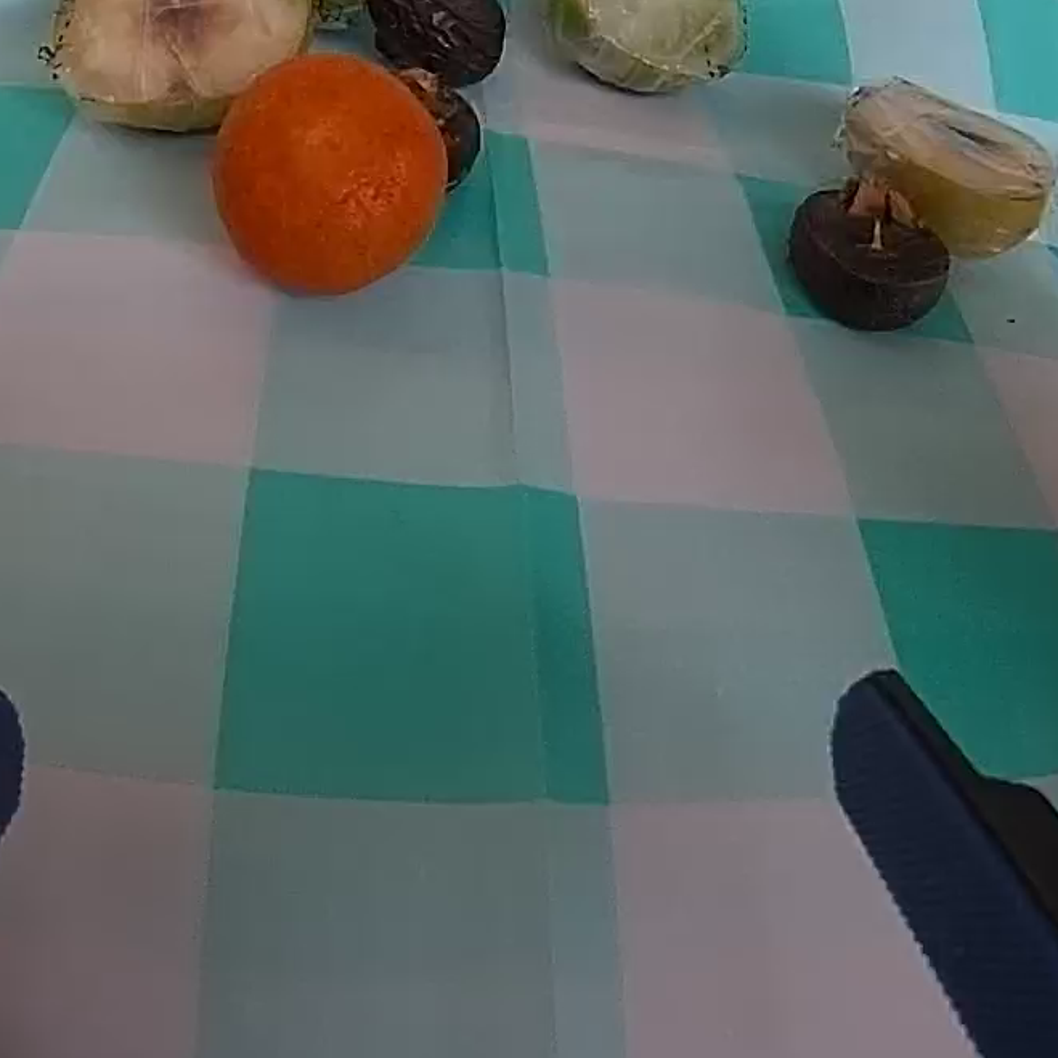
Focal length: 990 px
One statement says the dark fruit at pixel [866, 259] is right of the image centre; another says it is left. Which should be rejected, the first or the second? the second
If the arm must approach the dark fruit at pixel [866, 259] from the side without crossing over the orange at pixel [333, 175] in the image, should it come from the left or right? right
